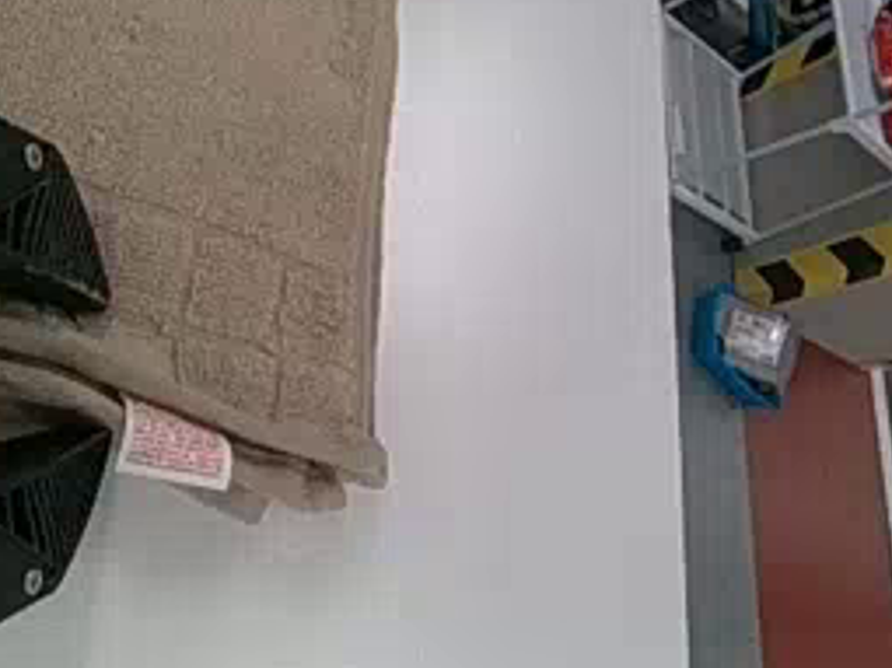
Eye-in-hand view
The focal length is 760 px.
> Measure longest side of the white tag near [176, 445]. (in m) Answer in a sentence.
End to end, the white tag near [176, 445] spans about 0.030m.
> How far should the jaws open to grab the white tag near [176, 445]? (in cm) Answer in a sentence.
From the image, the width of the white tag near [176, 445] is estimated at 1.6cm.
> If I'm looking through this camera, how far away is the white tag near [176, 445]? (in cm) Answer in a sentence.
The white tag near [176, 445] sits 19.4cm from the camera.
